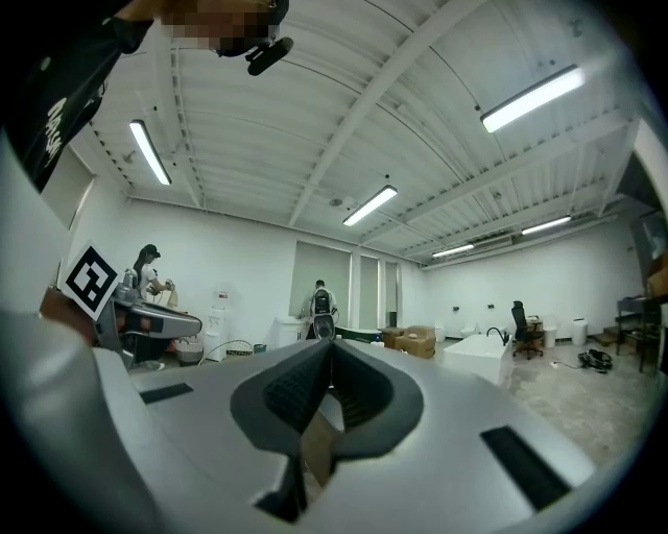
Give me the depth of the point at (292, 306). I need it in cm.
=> approx. 316.2cm
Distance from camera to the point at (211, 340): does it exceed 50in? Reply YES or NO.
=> YES
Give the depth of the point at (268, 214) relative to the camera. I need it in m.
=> approx. 3.062m
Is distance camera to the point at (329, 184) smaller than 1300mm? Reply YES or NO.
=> NO
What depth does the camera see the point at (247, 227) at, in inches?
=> approx. 118.3in
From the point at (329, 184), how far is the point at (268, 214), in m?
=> approx. 1.556m
